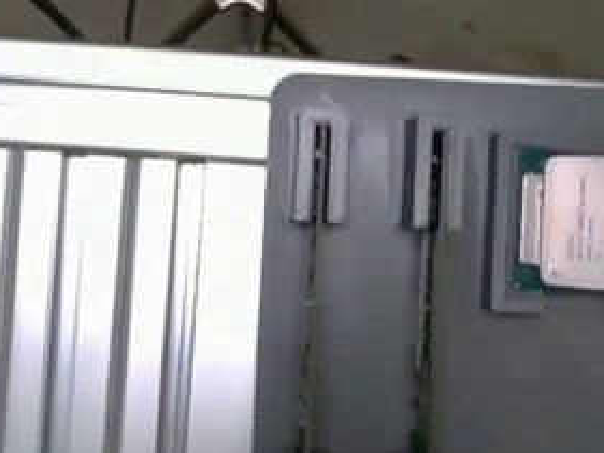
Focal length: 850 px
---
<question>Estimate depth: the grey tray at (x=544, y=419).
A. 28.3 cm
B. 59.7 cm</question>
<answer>A.</answer>
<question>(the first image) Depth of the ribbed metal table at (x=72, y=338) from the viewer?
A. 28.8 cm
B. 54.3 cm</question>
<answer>A.</answer>
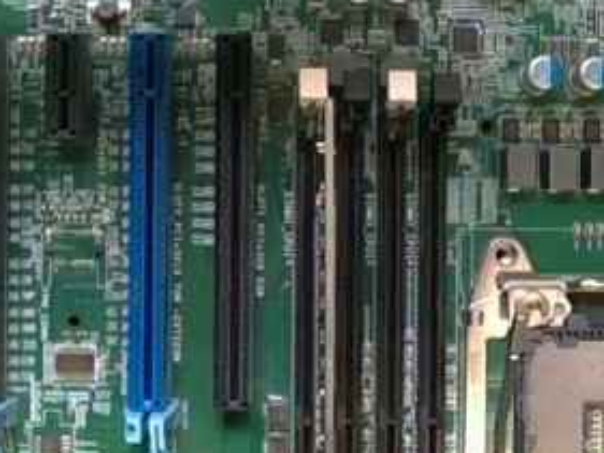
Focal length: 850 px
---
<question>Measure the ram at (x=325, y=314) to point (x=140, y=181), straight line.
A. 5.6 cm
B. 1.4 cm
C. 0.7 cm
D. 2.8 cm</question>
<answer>A.</answer>
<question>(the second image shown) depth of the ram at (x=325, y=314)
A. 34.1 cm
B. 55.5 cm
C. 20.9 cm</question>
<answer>C.</answer>
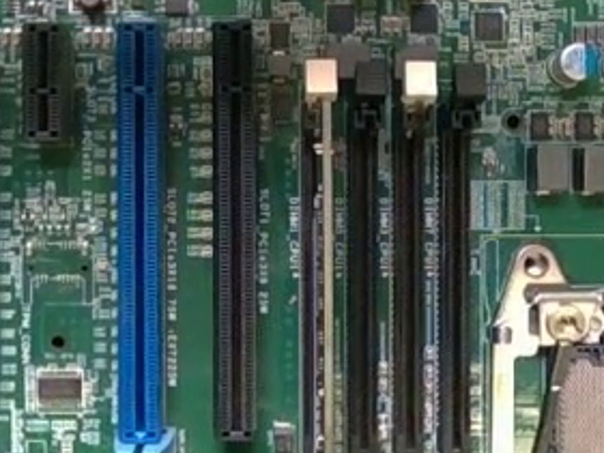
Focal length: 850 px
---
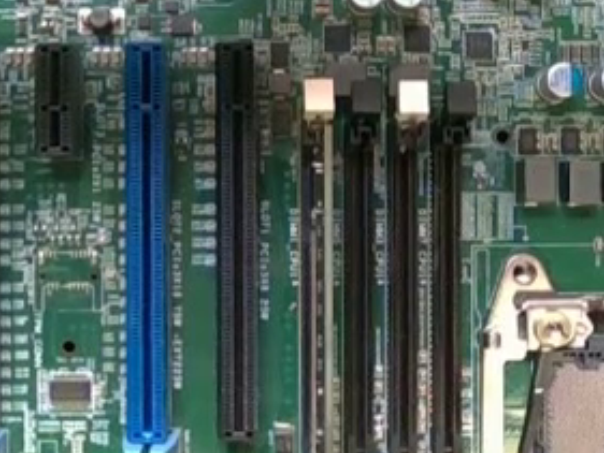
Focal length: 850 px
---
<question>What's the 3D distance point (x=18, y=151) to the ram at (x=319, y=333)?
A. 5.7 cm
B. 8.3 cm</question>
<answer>B.</answer>
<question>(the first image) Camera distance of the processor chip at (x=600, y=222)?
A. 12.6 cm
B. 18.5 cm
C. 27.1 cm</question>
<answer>C.</answer>
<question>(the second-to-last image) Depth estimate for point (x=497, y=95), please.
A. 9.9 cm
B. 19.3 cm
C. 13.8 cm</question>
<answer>B.</answer>
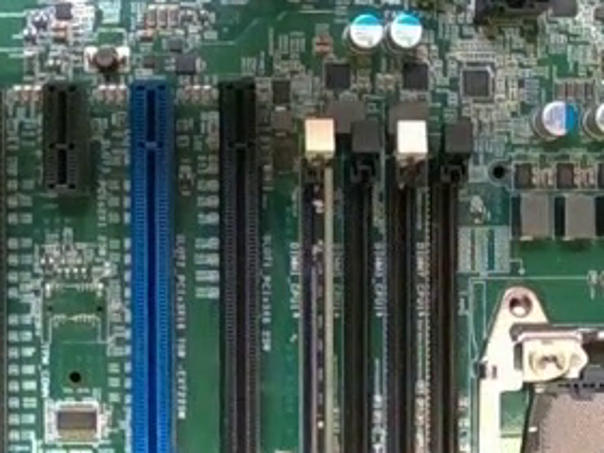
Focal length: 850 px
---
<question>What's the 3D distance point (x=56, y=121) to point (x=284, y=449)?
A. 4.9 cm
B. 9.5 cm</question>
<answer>B.</answer>
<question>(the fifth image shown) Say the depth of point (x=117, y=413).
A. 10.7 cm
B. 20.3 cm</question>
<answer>B.</answer>
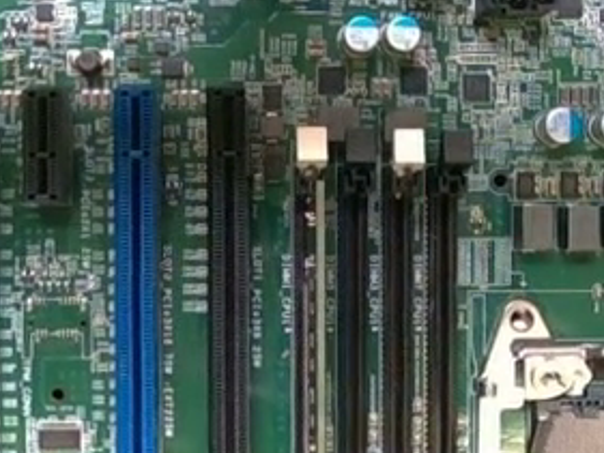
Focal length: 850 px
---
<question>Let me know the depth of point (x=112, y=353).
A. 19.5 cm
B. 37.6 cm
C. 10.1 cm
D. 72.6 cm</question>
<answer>A.</answer>
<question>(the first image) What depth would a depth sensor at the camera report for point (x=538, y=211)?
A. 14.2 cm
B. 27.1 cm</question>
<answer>B.</answer>
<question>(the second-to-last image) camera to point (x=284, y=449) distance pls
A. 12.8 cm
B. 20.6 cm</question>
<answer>B.</answer>
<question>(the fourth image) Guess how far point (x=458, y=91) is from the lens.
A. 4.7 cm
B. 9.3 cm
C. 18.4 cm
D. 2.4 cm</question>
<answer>C.</answer>
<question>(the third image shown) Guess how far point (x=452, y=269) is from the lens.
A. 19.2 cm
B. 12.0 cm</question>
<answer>A.</answer>
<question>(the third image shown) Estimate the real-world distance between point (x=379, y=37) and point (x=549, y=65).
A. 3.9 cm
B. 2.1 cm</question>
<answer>A.</answer>
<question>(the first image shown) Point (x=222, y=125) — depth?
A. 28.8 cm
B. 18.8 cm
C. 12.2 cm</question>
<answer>A.</answer>
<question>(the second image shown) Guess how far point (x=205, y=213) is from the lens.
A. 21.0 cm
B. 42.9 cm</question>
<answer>A.</answer>
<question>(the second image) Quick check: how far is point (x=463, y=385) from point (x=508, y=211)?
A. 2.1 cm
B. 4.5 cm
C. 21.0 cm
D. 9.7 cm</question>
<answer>B.</answer>
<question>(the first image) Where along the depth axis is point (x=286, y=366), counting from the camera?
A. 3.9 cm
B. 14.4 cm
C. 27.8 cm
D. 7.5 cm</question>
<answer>C.</answer>
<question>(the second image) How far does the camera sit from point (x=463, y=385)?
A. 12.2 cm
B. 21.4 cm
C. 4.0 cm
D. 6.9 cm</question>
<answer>B.</answer>
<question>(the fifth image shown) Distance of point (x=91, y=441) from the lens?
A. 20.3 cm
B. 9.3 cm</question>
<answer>A.</answer>
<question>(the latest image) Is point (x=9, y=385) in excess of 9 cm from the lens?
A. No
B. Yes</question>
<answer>B.</answer>
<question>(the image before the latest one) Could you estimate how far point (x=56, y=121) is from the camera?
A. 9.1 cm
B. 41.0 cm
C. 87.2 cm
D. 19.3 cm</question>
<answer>D.</answer>
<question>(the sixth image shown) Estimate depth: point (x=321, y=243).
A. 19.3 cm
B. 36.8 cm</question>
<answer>A.</answer>
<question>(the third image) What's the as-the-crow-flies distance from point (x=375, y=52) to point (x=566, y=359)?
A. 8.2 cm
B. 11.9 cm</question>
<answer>A.</answer>
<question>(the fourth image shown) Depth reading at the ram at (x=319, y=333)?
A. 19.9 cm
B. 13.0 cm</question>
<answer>A.</answer>
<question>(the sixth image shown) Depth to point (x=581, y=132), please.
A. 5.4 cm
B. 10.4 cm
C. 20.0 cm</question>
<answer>C.</answer>
